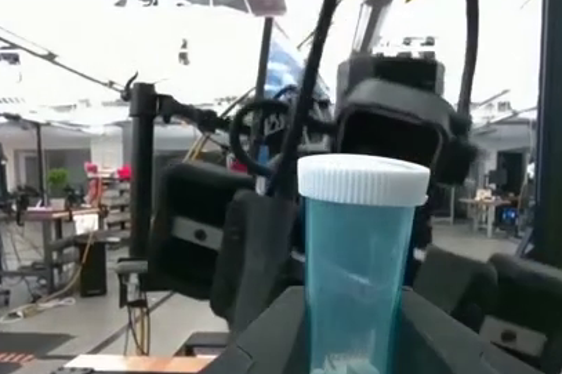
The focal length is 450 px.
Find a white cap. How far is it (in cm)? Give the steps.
Location: (350, 178)
Edges: (298, 175), (426, 184)
Apparent span = √((426 − 298)² + (184 − 175)²) = 128 px
Actual span ≈ 2.5 cm
Depth = focal length × actual span / apparent span = 450 × 2.5 / 128 = 8.8 cm
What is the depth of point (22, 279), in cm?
429.3
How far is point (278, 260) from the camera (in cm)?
15.3
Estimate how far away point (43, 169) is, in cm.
465.0
